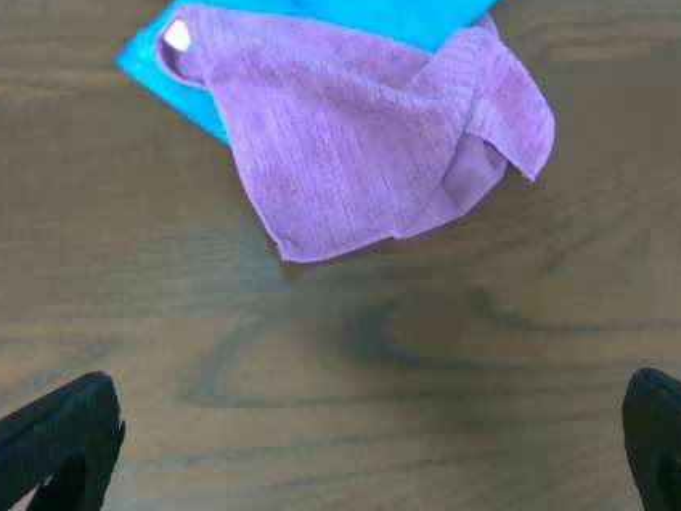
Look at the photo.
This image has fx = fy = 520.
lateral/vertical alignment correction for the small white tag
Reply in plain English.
13.3 cm to the left and 3.7 cm up should do it.
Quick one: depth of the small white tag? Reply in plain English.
That's 36.5 cm.
